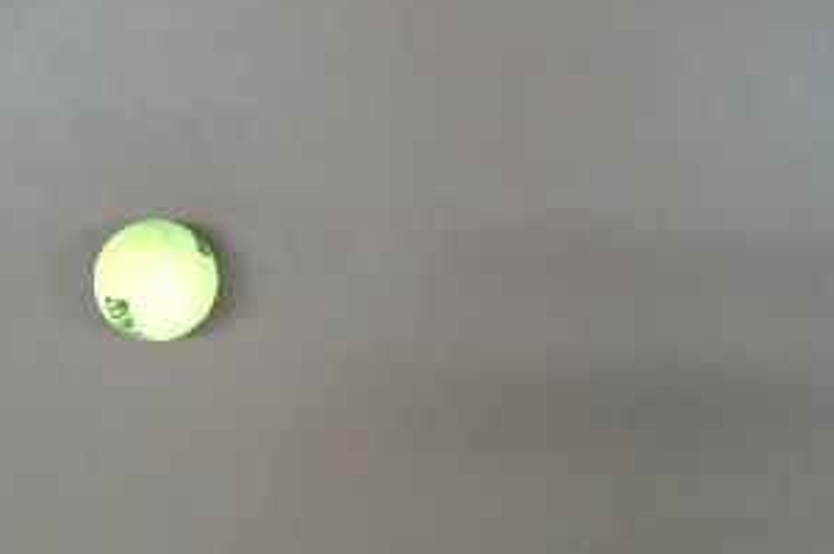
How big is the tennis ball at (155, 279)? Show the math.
Real size ≈ 6.7 cm
Edge pixels: (95, 279), (217, 279)
Apparent size = 217 − 95 = 122 px
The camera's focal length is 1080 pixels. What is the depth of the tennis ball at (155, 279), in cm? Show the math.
Depth = focal length × real size ÷ apparent size = 1080 × 6.7 ÷ 122 = 59.3 cm
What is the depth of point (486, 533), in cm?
65.1
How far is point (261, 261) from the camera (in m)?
0.640
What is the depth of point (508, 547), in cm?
65.1
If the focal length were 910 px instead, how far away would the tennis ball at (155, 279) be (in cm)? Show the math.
Depth = focal length × real size ÷ apparent size = 910 × 6.7 ÷ 122 = 50.0 cm
